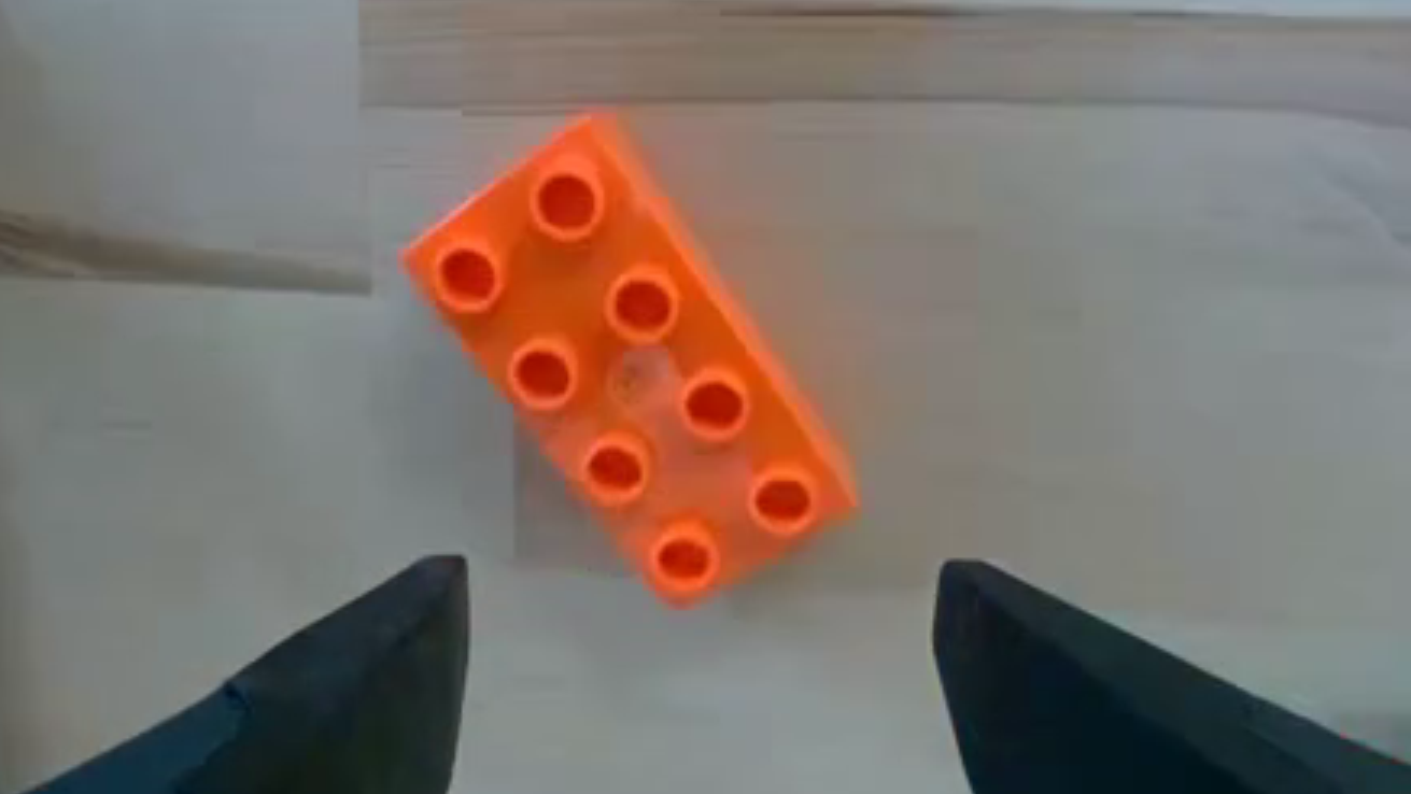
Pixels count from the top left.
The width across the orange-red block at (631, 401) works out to 33 millimeters.
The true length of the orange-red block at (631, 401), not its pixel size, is 64 millimeters.
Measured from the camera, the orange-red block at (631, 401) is 143 millimeters away.
